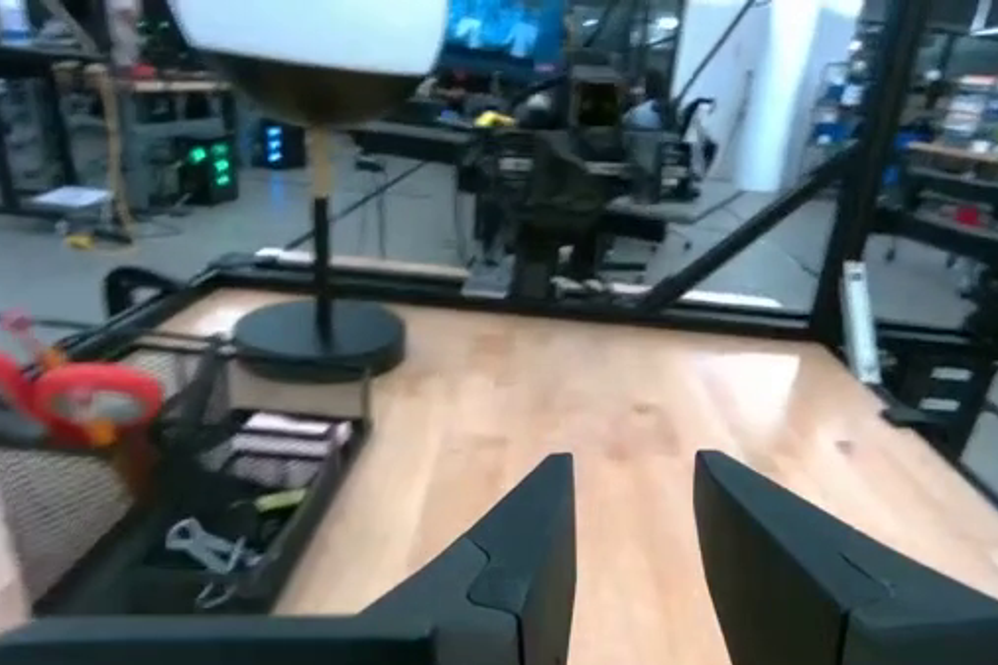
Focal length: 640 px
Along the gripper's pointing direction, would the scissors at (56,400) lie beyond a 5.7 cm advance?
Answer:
yes
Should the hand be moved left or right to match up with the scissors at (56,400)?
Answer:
left
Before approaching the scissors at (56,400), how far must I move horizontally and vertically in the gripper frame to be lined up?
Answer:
20.0 cm left; 3.8 cm down
